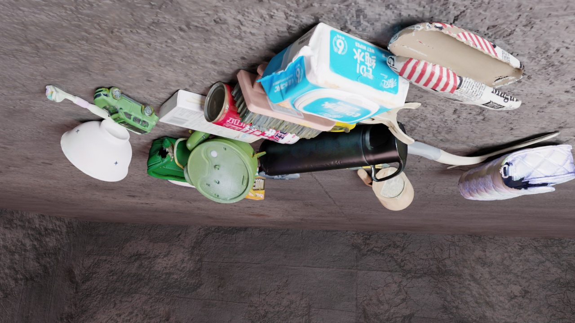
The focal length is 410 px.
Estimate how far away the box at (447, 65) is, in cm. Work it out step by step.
Edges: (392, 52), (520, 101)
True size across the line of sight: about 13.4 cm
Size in the image = sqrt((520 - 392)^2 + (101 - 52)^2) = 137 px
Depth = focal length * true size / size in the image = 410 * 13.4 / 137 = 40.1 cm
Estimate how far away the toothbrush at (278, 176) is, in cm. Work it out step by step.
Edges: (257, 153), (296, 178)
True size across the line of sight: about 10.5 cm
Size in the image = sqrt((296 - 257)^2 + (178 - 153)^2) = 46 px
Depth = focal length * true size / size in the image = 410 * 10.5 / 46 = 93.6 cm
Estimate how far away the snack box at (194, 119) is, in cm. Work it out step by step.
Edges: (159, 113), (260, 138)
True size across the line of sight: about 15.6 cm
Size in the image = sqrt((260 - 159)^2 + (138 - 113)^2) = 104 px
Depth = focal length * true size / size in the image = 410 * 15.6 / 104 = 61.5 cm
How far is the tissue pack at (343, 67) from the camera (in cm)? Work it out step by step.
Edges: (279, 53), (403, 105)
True size across the line of sight: about 14.0 cm
Size in the image = sqrt((403 - 279)^2 + (105 - 53)^2) = 134 px
Depth = focal length * true size / size in the image = 410 * 14.0 / 134 = 42.8 cm
